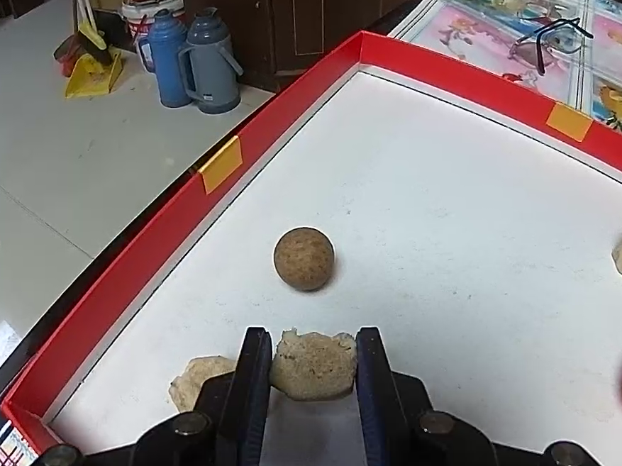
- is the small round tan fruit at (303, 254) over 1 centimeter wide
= yes
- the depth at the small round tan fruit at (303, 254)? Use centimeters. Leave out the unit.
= 15
